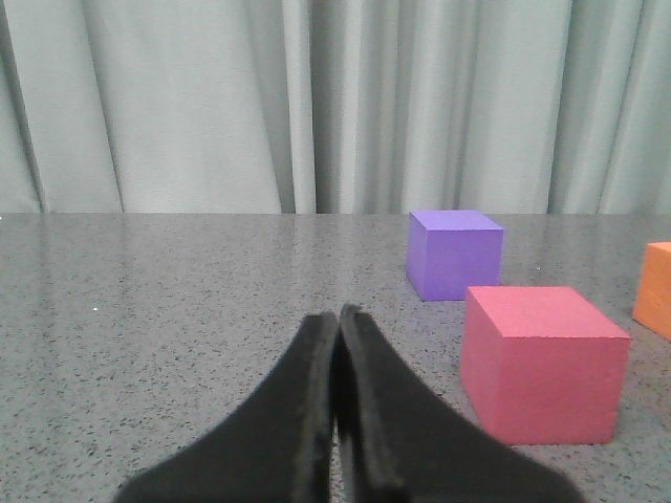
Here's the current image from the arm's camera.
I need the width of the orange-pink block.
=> Probably around 84 mm.
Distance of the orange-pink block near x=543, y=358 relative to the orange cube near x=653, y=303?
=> Best guess: 183 mm.
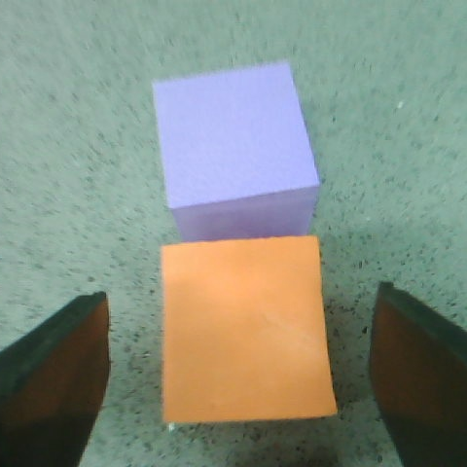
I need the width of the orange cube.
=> Probably around 56 mm.
